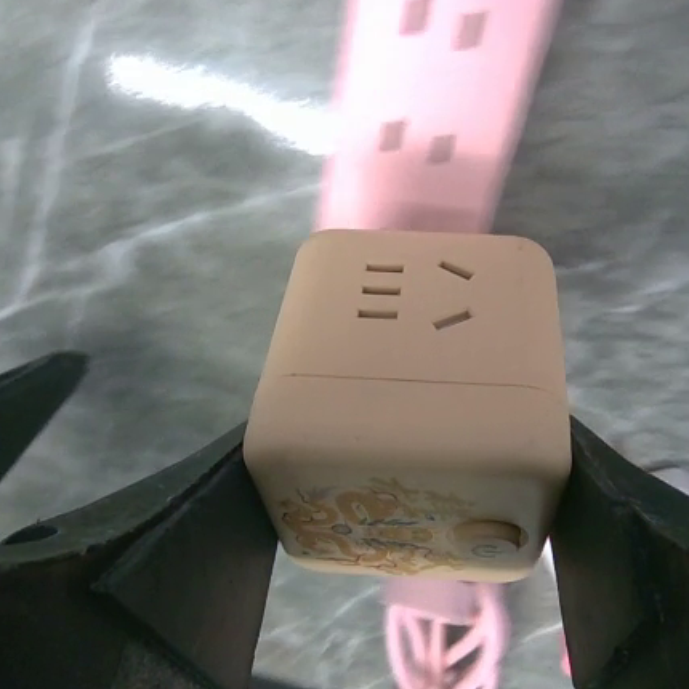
Prompt: how wide would u say the tan socket cube is
Tell me briefly.
Response: Around 54 mm, I'd say.

Prompt: Estimate the distance between the camera and the long pale-pink power strip. Tell me briefly.
Response: Somewhere near 142 mm.

